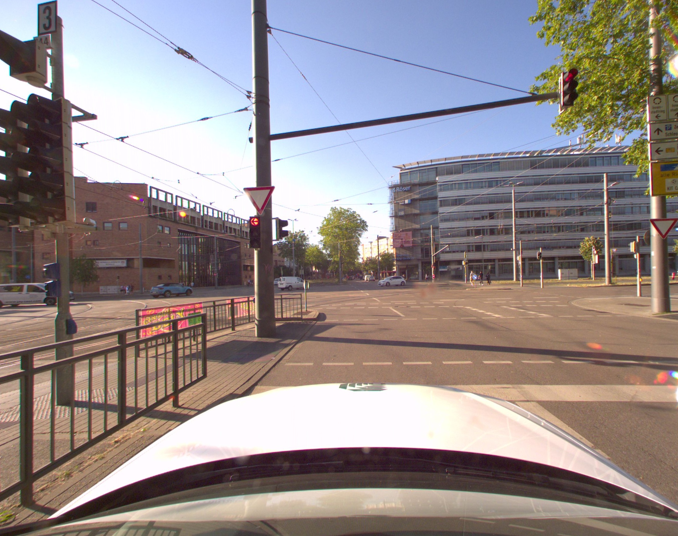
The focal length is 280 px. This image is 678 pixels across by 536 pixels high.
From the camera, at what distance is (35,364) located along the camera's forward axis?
6194 millimetres

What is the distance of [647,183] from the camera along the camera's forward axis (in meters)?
9.49

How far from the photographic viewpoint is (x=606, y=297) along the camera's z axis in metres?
15.0

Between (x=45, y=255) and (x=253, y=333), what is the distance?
240ft

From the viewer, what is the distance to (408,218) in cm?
6284

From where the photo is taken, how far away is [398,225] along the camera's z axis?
210ft

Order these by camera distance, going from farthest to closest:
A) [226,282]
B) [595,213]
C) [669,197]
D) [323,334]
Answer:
[226,282] > [595,213] > [669,197] > [323,334]

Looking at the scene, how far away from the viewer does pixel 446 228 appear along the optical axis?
58.7 meters

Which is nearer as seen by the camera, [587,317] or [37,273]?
[587,317]

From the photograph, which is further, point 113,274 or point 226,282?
point 226,282

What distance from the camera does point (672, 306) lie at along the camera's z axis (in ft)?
34.0

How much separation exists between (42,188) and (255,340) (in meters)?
4.70

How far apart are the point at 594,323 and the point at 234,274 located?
3115 inches

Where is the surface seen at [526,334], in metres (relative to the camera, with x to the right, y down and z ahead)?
(4.82, 1.66, 6.89)

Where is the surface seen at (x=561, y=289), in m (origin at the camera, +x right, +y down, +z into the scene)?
(17.77, 1.69, 21.39)

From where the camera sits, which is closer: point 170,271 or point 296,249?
point 170,271

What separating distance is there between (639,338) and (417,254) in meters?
56.7

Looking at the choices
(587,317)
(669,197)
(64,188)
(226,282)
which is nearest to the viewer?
(64,188)

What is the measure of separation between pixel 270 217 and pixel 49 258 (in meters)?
73.6

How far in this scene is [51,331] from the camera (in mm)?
10721

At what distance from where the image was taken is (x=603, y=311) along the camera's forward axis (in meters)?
10.6

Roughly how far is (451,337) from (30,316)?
22.3m

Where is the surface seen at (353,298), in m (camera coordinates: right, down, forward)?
(1.11, 2.17, 20.14)
